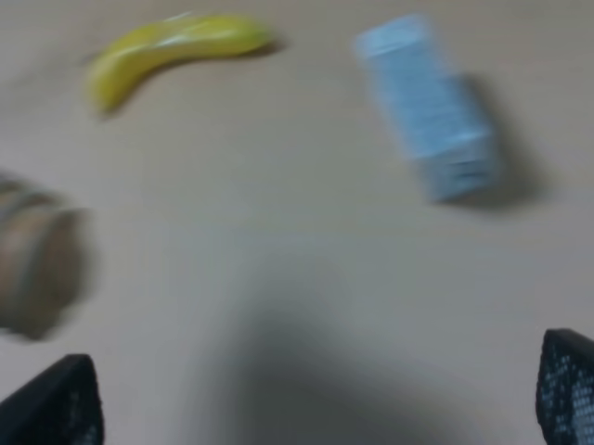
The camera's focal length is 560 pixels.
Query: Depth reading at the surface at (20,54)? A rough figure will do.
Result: 64cm
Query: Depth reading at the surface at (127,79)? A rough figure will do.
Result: 53cm
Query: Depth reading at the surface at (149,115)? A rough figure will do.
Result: 53cm
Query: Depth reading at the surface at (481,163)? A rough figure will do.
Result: 36cm
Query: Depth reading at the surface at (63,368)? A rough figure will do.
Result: 11cm
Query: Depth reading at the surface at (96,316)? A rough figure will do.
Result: 46cm
